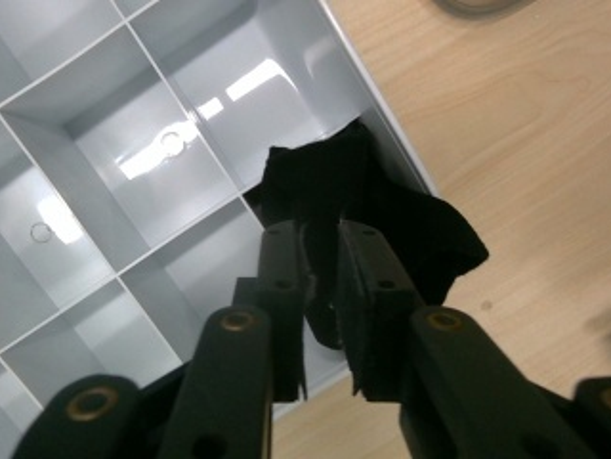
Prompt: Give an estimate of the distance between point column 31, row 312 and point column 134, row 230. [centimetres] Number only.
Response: 6.4

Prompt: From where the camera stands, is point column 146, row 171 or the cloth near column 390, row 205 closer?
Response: cloth near column 390, row 205

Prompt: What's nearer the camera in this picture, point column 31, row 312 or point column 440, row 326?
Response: point column 440, row 326

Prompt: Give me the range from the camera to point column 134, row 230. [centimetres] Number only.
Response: 21.3

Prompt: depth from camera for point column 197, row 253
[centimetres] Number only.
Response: 22.2

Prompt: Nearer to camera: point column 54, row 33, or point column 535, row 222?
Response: point column 54, row 33

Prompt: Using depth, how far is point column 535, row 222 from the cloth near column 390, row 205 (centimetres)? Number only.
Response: 13.2

